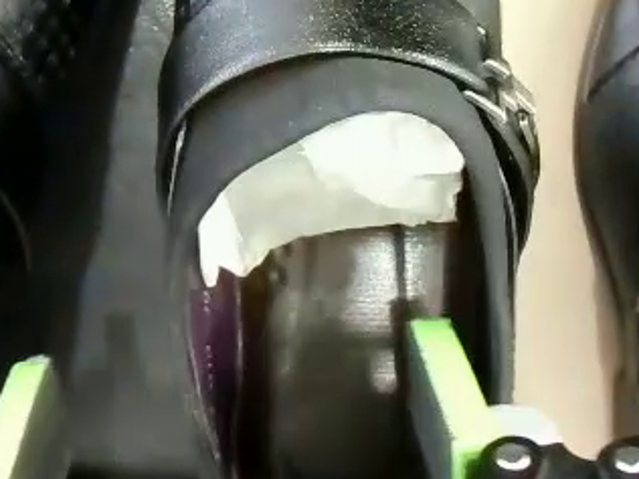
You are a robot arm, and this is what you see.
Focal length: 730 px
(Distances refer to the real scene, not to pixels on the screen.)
point x=150, y=227 → point x=13, y=15 length: 8.7 centimetres
farther from viewpoint point x=532, y=31 vs point x=13, y=15: point x=532, y=31
point x=225, y=477 camera range: 14.1 centimetres
camera range gap point x=528, y=17 over point x=185, y=79: 18.2 centimetres
measured depth of point x=437, y=71: 12.0 centimetres
camera-to-point x=150, y=227 distance: 21.4 centimetres
